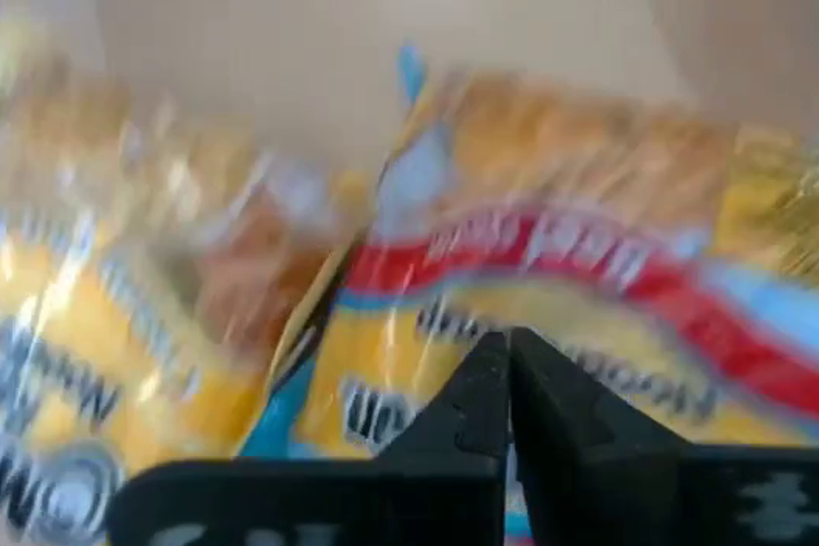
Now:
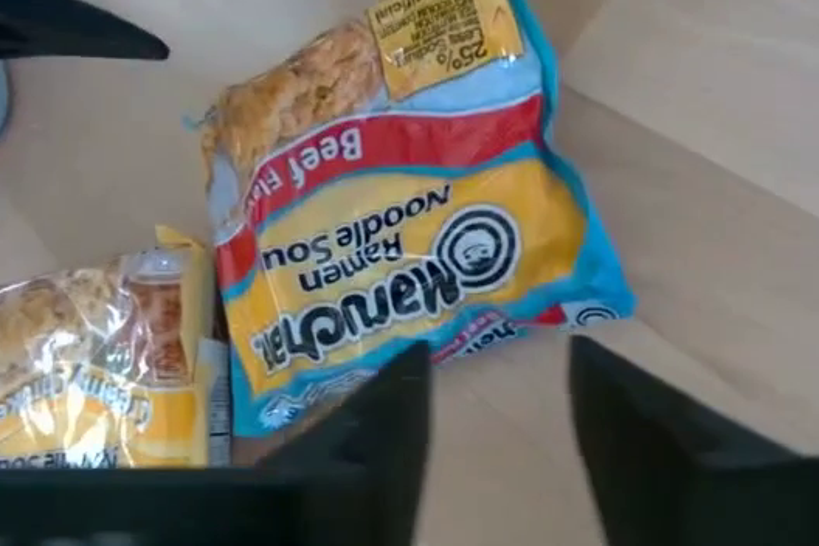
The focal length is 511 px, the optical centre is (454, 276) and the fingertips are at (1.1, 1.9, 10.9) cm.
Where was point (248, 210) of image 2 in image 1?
[453, 237]
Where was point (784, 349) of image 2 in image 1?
out of view
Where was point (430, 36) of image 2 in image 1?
[797, 218]
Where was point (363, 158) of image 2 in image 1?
[630, 286]
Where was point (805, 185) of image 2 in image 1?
out of view
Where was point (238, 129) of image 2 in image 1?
[486, 120]
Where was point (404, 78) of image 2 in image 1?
[743, 242]
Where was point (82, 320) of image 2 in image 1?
[167, 192]
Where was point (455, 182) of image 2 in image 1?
[727, 401]
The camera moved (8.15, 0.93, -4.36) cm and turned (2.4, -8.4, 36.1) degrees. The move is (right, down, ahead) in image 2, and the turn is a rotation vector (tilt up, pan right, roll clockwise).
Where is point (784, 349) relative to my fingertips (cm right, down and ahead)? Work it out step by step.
Same point in image 1: out of view, so can't triangulate
Estimated depth: about 12.5 cm
Right of the camera = (x - centre x) * depth / focal length = (784 - 454) * 12.5 / 511 = 8.1 cm
Down from the camera = (y - centre y) * depth / focal length = (349 - 276) * 12.5 / 511 = 1.8 cm
Offset = (right, down, depth) - fingertips = (8.1, 1.8, 12.5) - (1.1, 1.9, 10.9) = (7.0, -0.1, 1.6) cm
Between the fingers? no
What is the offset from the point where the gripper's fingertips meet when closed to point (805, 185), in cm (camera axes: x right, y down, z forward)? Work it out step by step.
Same point in image 1: out of view, so can't triangulate
Estimated depth: about 12.9 cm
Right of the camera = (x - centre x) * depth / focal length = (805 - 454) * 12.9 / 511 = 8.9 cm
Down from the camera = (y - centre y) * depth / focal length = (185 - 276) * 12.9 / 511 = -2.3 cm
Offset = (right, down, depth) - fingertips = (8.9, -2.3, 12.9) - (1.1, 1.9, 10.9) = (7.8, -4.2, 2.0) cm
Between the fingers? no
